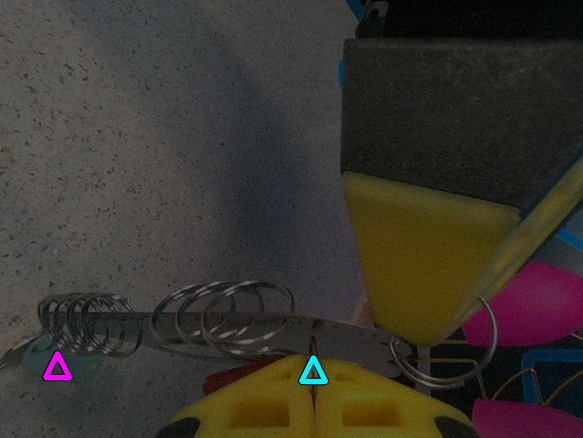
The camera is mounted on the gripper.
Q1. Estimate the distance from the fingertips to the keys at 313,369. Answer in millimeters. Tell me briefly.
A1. 12 millimetres away.

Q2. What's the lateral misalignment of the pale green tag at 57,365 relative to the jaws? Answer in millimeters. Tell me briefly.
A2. Just about 138 millimetres left.

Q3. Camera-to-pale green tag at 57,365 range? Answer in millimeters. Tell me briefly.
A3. Close to 201 millimetres.

